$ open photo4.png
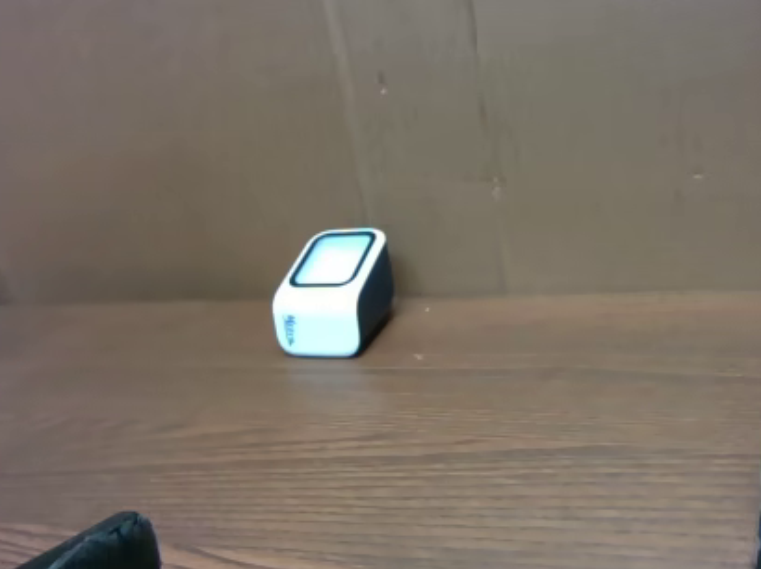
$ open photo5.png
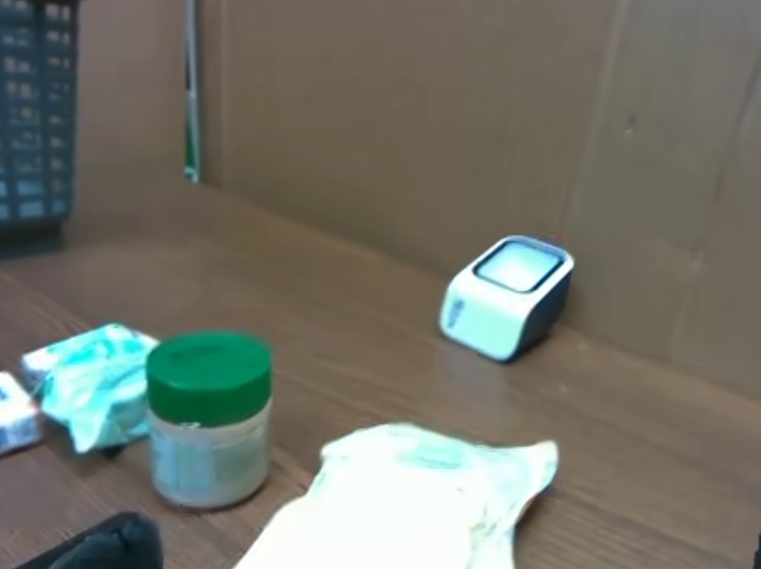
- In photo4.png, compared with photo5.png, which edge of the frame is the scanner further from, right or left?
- right
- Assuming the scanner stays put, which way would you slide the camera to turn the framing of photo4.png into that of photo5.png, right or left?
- left
